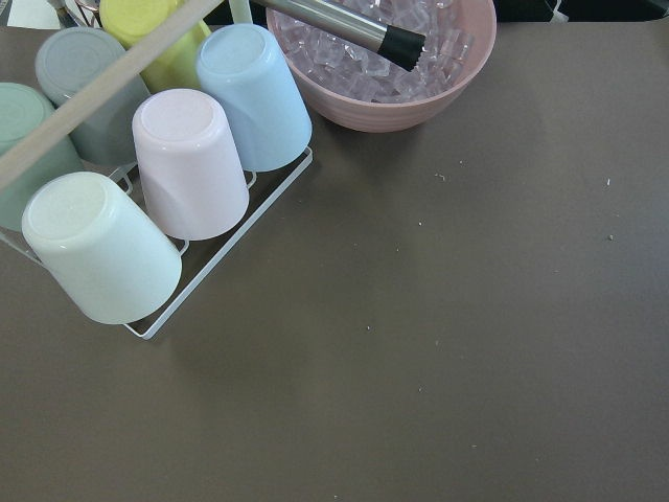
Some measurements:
Which is nearer to us in this shot, point (203, 324) or point (523, 130)?
A) point (523, 130) B) point (203, 324)
-> B
Point (438, 157) or point (220, 329), farther from camera?
A) point (220, 329) B) point (438, 157)
-> B
How much distance separates the camera from point (285, 112)?
A) 13.4 in B) 8.5 in C) 21.0 in
-> A
How far is it from point (220, 329) over to point (203, 324)? Report lengths in inches.
-> 0.6 in
From the camera, how far is point (135, 483)?
A) 14.6 in B) 25.2 in
-> A
I'd like the distance from the camera to point (132, 363).
A) 7.3 in B) 15.8 in C) 10.7 in D) 4.9 in
-> B
Not the pixel distance, the real one: how far is point (135, 483) from point (285, 112)?
A) 5.5 in B) 11.8 in C) 53.6 in D) 25.2 in
-> B
Between point (438, 157) and point (132, 363), what's the distance?
A) 1.7 in B) 6.6 in C) 13.2 in D) 3.3 in
-> C
